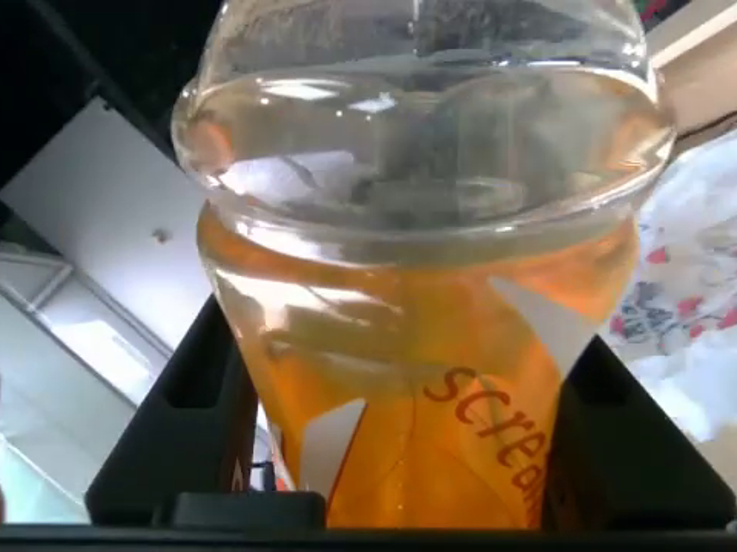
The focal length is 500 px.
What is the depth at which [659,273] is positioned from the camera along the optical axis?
548mm

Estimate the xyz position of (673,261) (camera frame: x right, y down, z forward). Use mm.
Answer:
(321, -15, 545)

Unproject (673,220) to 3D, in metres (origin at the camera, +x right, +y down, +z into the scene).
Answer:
(0.314, -0.058, 0.534)

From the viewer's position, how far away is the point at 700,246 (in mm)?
537

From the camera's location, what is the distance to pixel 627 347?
20.29 inches

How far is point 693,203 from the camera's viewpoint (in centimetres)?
52.0

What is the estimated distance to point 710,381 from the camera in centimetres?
33.5

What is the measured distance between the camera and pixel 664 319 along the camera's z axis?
0.51 meters

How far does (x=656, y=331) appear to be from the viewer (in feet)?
1.66

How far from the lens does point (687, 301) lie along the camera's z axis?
0.51 metres

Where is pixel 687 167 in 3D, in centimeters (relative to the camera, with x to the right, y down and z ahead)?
(31.6, -10.8, 51.4)

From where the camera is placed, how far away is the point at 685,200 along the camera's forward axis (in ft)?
1.71

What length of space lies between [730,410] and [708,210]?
0.890ft
